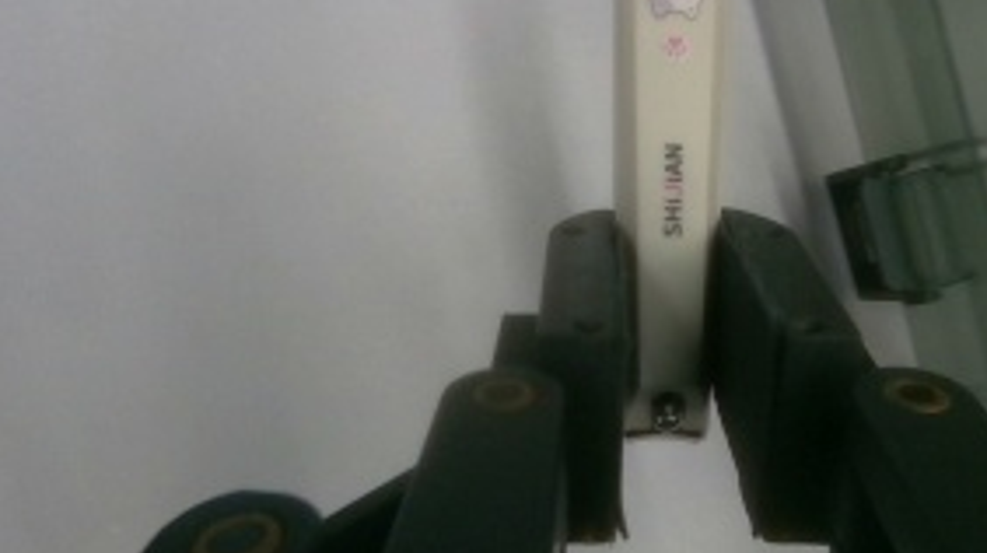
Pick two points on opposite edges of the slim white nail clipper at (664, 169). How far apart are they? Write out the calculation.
Physical size ≈ 1.1 cm
Edges: (617, 169), (715, 169)
Size in pixels = 715 − 617 = 98 px
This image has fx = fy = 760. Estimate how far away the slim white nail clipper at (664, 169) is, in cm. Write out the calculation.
Depth = focal length × physical size ÷ size in pixels = 760 × 1.1 ÷ 98 = 8.5 cm
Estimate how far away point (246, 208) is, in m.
0.149
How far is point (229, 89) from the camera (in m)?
0.149
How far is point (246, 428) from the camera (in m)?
0.147
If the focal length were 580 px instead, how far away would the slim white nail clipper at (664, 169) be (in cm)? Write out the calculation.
Depth = focal length × physical size ÷ size in pixels = 580 × 1.1 ÷ 98 = 6.5 cm
